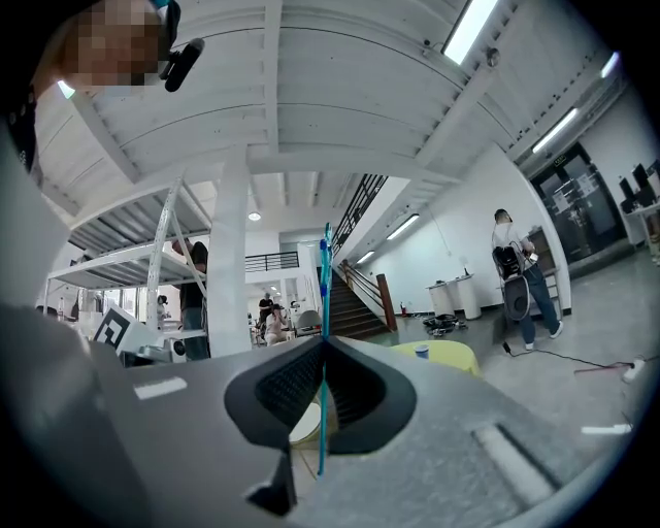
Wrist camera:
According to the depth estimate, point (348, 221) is 5.10 metres from the camera.
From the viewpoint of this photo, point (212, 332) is 0.78 metres away.
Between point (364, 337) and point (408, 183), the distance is 2.88 metres.
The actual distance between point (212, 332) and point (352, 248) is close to 4.13 metres.
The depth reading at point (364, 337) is 2.84 metres.
